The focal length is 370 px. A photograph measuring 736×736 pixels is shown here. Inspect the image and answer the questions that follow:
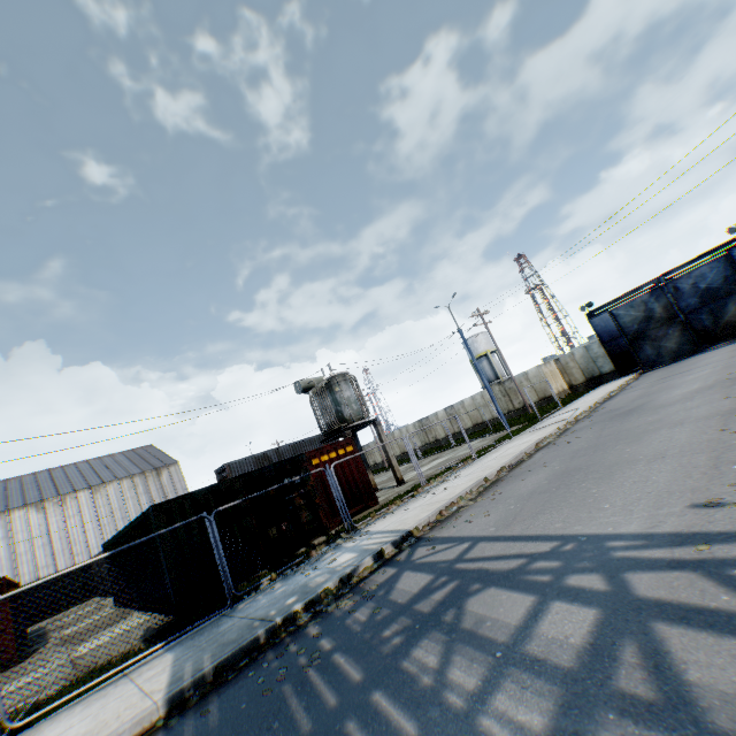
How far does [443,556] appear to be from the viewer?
6.69m

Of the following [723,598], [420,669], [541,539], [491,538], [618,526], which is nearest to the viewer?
[723,598]

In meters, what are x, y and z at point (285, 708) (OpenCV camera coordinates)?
(-0.89, 3.71, 4.00)

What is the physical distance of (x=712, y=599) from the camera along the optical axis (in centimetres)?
304

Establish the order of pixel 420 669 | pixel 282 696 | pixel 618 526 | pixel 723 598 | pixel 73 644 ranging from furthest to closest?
1. pixel 73 644
2. pixel 618 526
3. pixel 282 696
4. pixel 420 669
5. pixel 723 598

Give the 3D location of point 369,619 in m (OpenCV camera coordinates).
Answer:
(0.03, 3.65, 5.35)

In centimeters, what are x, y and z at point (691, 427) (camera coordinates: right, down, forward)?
(730, 134, 830)

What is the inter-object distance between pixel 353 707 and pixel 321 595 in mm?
3584

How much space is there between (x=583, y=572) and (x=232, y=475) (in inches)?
1216

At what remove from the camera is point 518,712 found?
8.99ft

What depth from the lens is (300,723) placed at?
365 cm

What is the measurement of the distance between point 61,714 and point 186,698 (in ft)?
9.38

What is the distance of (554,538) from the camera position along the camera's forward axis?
5461mm

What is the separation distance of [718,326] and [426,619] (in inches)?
1302

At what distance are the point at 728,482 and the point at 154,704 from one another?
833 cm

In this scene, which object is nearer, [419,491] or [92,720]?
[92,720]

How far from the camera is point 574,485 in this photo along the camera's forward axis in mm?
7594

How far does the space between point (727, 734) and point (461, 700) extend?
1.76 metres

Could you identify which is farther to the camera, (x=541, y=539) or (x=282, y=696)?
(x=541, y=539)

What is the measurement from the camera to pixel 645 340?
2934 centimetres

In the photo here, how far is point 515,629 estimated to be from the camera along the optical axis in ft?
12.2

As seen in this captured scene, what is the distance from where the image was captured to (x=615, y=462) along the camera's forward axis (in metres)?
8.00

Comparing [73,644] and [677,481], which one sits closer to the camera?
[677,481]
